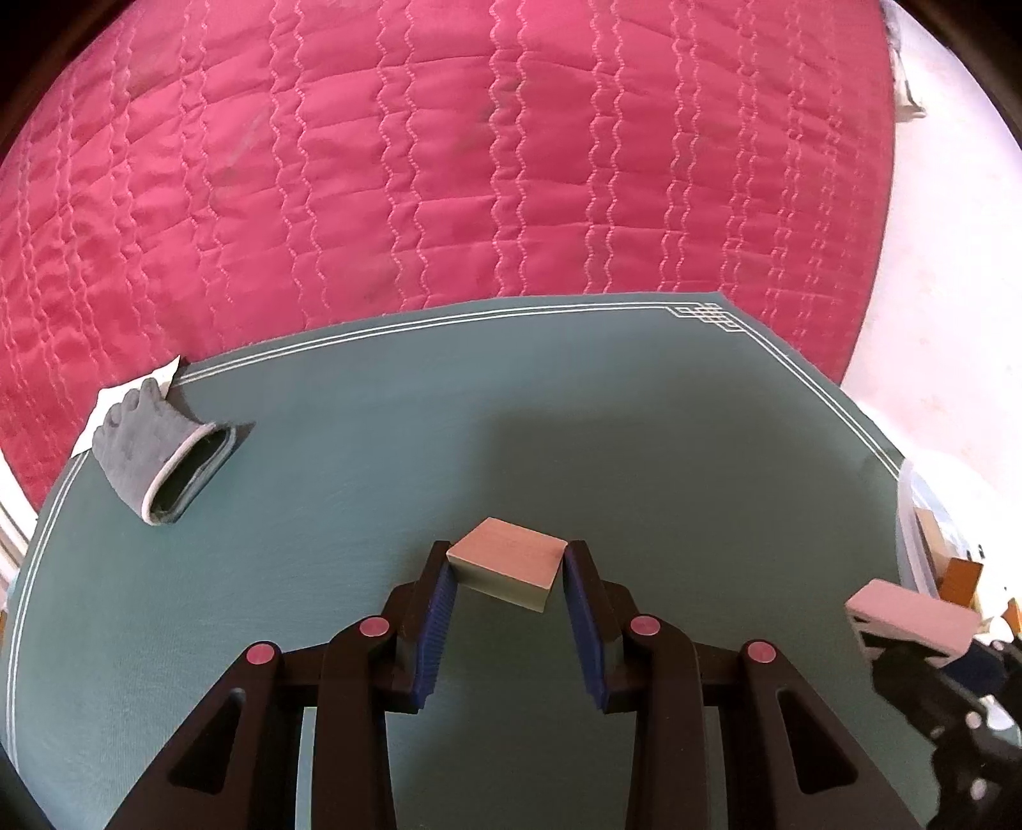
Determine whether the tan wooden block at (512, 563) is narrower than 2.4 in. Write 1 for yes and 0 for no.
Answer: 1
